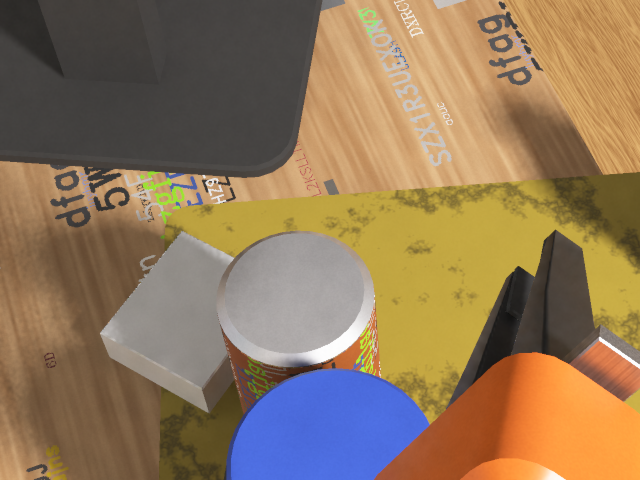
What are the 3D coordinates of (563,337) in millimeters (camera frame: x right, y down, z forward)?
(64, 26, 369)

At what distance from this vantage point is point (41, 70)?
0.804 metres

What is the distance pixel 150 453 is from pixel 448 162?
225 millimetres

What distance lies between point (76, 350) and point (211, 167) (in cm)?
12.4

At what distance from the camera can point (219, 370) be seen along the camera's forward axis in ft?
2.210

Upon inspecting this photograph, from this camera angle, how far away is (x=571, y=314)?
1.268ft

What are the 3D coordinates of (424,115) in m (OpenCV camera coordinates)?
(0.058, -0.069, 0.779)

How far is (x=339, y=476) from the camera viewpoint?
1.677 feet

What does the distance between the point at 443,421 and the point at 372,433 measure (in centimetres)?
17.2

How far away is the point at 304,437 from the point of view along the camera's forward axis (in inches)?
20.50

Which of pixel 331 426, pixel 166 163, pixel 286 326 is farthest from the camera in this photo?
pixel 166 163

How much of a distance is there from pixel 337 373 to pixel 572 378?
208 millimetres

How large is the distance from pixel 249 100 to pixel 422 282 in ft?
0.488

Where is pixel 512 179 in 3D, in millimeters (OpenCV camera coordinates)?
(103, -32, 751)

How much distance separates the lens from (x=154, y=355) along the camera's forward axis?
0.677 metres

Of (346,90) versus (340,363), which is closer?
(340,363)

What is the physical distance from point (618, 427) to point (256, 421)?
21.8 cm

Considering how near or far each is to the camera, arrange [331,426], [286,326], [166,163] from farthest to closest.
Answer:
1. [166,163]
2. [286,326]
3. [331,426]

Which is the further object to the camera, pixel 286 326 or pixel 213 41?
pixel 213 41

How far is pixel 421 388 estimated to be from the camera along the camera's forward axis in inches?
27.03

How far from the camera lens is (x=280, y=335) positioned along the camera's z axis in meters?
0.568

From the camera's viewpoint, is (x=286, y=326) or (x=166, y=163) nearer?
(x=286, y=326)

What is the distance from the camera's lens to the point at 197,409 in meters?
0.689
